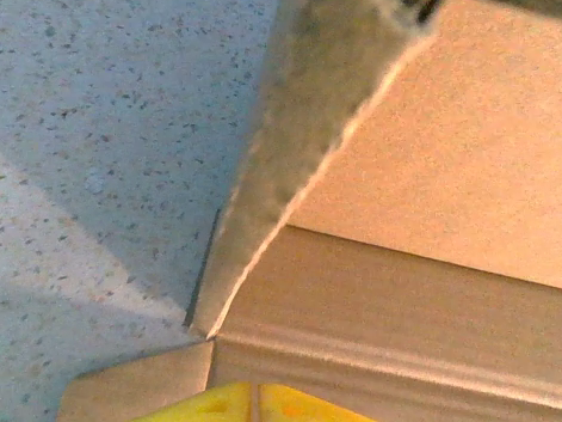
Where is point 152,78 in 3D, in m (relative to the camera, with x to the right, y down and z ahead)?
(-0.055, -0.057, 0.198)

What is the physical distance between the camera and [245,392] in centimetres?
8.2

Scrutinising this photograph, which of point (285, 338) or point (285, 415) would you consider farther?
point (285, 338)

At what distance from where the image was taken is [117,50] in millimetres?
198

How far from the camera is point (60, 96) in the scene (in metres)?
0.185

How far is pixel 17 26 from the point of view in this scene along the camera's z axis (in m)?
0.190

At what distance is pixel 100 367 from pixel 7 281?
46 mm

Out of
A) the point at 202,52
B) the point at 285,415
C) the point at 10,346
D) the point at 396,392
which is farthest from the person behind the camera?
the point at 202,52

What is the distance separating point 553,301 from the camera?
212mm

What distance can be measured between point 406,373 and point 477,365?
0.033 m

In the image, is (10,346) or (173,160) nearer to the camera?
(10,346)

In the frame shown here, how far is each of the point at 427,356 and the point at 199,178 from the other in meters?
0.117

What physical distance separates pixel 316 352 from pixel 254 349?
0.96 inches

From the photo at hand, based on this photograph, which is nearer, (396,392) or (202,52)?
(396,392)

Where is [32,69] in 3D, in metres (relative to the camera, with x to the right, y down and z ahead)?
(-0.102, -0.058, 0.186)

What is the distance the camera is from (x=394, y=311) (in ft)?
0.626

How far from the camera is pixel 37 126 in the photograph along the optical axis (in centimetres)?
17.9

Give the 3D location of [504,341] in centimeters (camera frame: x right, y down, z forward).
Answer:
(9.4, 5.5, 20.0)

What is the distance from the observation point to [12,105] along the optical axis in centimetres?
17.9

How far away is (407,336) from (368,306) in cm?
2.0

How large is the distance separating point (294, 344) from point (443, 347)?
0.063 metres

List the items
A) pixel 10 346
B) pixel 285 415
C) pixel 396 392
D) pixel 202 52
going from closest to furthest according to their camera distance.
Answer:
pixel 285 415 → pixel 10 346 → pixel 396 392 → pixel 202 52

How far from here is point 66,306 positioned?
0.161 m
